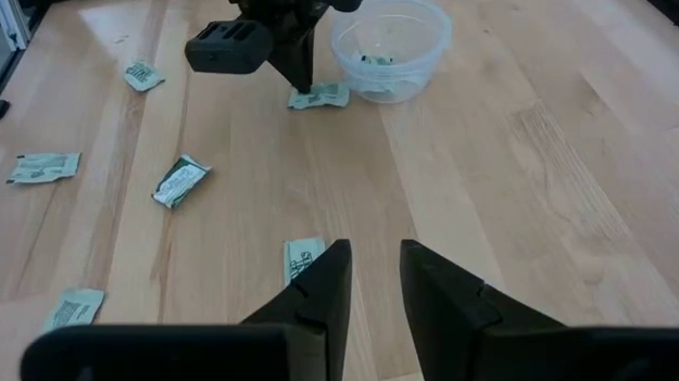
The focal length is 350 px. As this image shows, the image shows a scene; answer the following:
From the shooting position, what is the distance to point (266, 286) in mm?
250

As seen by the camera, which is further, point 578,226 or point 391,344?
point 578,226

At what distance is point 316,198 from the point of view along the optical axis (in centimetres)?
28.4

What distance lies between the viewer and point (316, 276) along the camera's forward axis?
0.079 m

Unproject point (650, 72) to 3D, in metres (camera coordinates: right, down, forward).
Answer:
(0.281, -0.107, 0.317)

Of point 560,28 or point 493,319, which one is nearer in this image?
point 493,319

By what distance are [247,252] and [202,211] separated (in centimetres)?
5.7

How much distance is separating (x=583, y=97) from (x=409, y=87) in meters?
0.156

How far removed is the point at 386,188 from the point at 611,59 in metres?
0.257

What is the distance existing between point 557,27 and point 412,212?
0.269 m

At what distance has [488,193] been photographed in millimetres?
269

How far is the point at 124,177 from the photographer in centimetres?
31.8

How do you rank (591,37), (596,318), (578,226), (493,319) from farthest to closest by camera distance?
1. (591,37)
2. (578,226)
3. (596,318)
4. (493,319)

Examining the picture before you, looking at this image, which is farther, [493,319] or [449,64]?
[449,64]

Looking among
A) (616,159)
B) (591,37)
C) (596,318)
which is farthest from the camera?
(591,37)

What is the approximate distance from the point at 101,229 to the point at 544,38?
17.79 inches

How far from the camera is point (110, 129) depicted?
1.165 ft

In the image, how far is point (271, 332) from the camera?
0.035 meters

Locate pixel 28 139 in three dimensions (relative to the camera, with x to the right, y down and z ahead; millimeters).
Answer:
(-319, -52, 360)

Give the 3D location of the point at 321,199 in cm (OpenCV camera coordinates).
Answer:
(-1.5, 0.7, 28.3)

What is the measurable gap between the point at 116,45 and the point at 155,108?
14.8 centimetres

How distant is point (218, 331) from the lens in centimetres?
3.5

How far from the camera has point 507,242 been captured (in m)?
0.247
